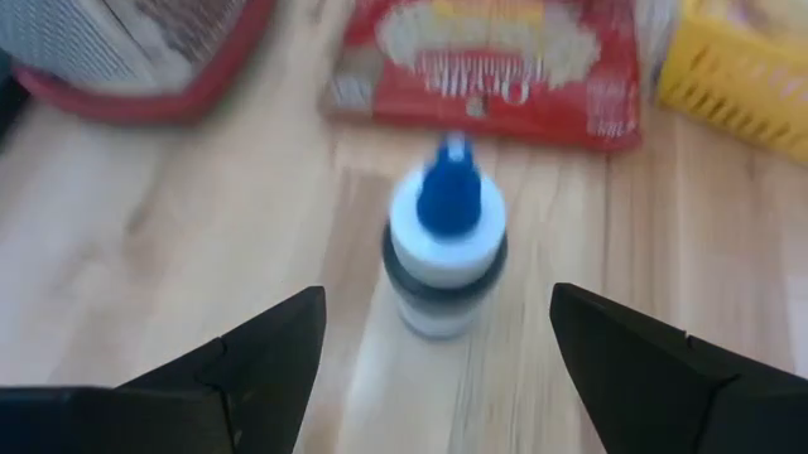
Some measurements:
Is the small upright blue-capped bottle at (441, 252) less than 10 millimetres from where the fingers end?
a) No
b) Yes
a)
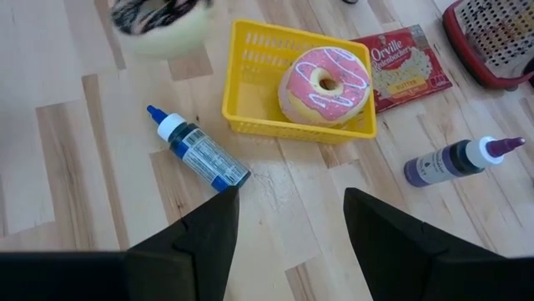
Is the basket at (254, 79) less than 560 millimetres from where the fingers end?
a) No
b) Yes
b)
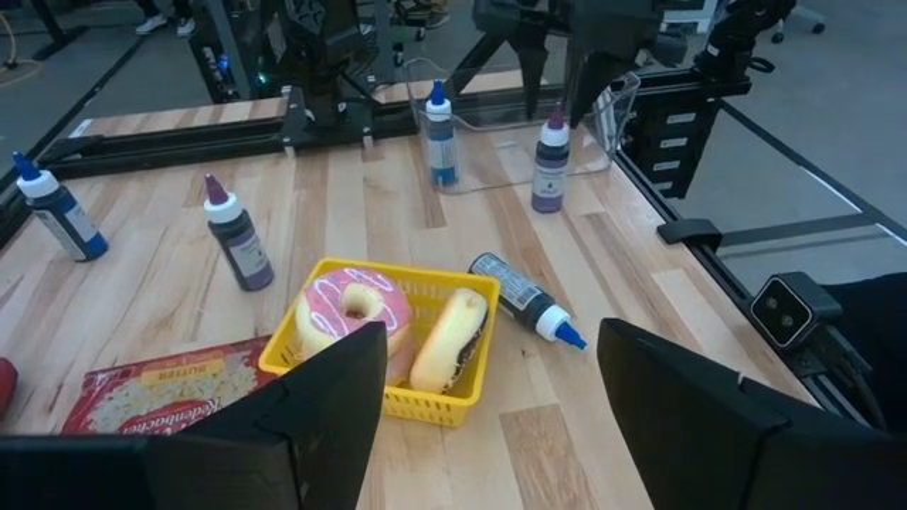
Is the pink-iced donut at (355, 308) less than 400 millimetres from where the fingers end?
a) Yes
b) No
a)
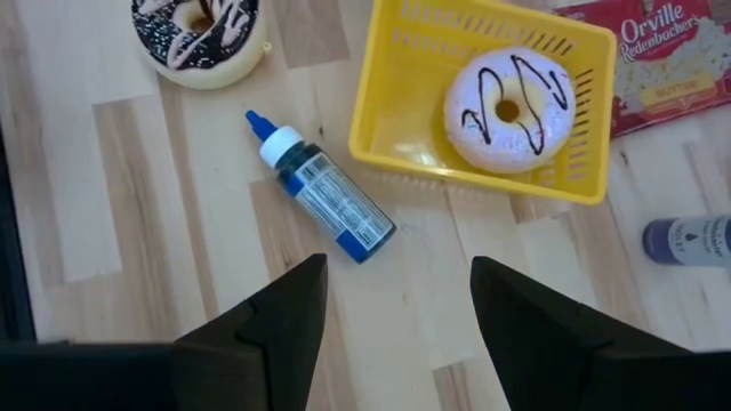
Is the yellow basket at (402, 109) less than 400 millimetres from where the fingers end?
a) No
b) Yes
b)
